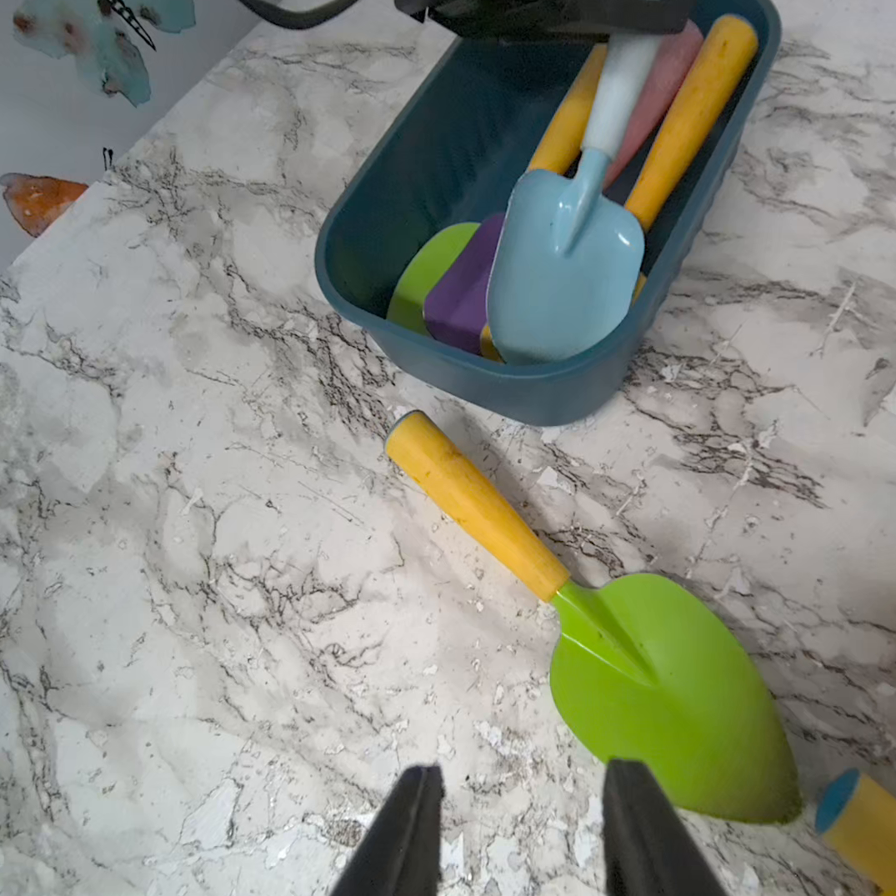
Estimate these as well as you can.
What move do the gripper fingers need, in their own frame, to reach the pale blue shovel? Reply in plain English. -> 1.0 inches to the right, 2.2 inches up and 8.4 inches forward in the gripper frame.
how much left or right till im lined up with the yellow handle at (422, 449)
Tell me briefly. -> Around 1.5 inches to the left.
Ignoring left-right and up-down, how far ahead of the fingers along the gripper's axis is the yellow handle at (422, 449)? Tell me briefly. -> Roughly 6.5 inches.
